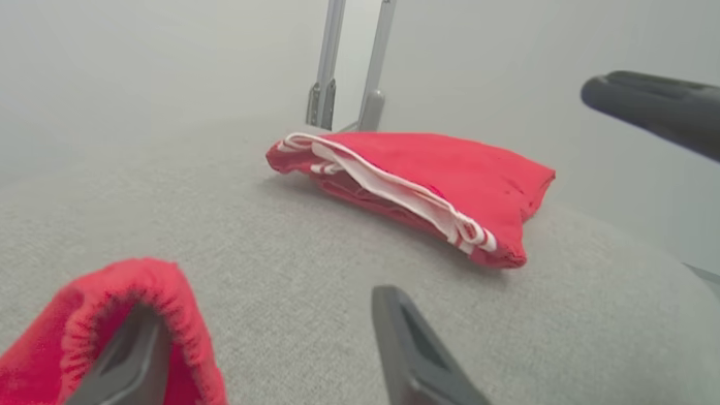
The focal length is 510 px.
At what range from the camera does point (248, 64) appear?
0.97 metres

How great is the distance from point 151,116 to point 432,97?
53.7cm

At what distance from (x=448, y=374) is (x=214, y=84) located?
902mm

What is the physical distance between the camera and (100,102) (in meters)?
0.70

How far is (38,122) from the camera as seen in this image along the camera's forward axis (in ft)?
2.06

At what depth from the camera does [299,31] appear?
1.08 metres

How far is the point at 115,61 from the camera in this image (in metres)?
0.71

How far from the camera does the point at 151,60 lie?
765mm

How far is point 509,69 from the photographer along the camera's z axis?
923 millimetres

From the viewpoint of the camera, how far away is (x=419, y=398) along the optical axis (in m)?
0.07

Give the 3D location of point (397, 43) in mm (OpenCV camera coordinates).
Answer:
(68, -306, 1053)

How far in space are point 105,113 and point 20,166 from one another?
149 mm

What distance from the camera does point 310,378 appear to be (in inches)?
8.61

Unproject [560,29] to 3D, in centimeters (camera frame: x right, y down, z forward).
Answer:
(30.4, -26.3, 86.4)

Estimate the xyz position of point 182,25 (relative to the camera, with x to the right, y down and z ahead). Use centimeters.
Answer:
(-27.7, -27.7, 79.5)
